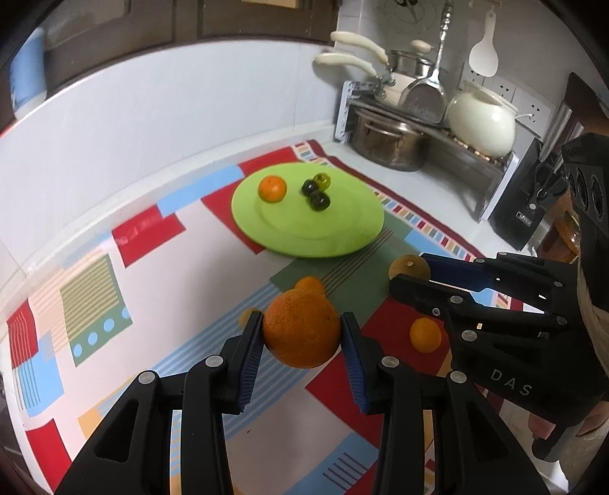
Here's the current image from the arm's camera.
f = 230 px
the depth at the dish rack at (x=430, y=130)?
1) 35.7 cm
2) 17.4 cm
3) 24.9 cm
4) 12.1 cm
1)
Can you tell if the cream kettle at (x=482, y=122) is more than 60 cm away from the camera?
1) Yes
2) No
2)
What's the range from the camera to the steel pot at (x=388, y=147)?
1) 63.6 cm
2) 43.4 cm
2)
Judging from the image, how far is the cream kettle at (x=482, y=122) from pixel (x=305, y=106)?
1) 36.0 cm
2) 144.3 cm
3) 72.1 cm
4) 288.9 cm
1)
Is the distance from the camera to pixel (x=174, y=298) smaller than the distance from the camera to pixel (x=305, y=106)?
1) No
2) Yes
2)
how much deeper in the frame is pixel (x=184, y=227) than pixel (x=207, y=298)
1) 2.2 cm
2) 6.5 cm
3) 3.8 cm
2)
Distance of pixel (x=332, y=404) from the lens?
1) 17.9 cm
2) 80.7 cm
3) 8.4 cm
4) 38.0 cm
1)
